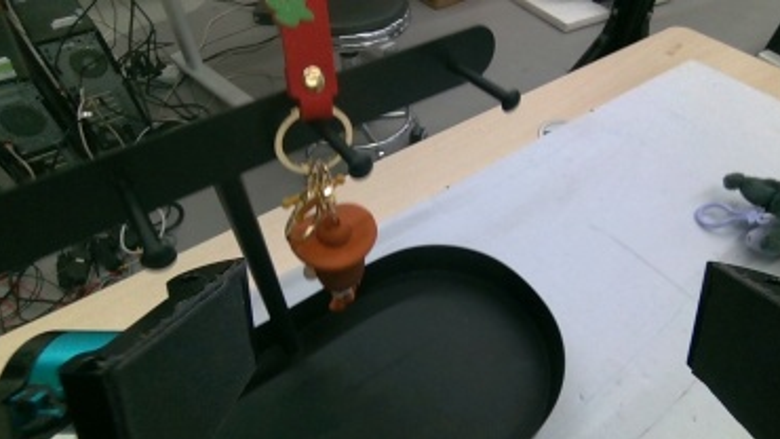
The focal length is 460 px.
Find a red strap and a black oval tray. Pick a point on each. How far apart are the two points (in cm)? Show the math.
Red strap: pixel (306, 36), depth ≈ 15.1 cm
Black oval tray: pixel (386, 425), depth ≈ 27.7 cm
Offset in the image plane ≈ 17.7 cm
Depth offset = 27.7 - 15.1 = 12.6 cm
Straight-line distance = √(offset in the image plane² + depth offset²) = √(17.7² + 12.6²) = 21.7 cm
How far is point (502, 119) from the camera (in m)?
0.51
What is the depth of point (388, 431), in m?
0.27
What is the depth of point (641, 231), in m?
0.39
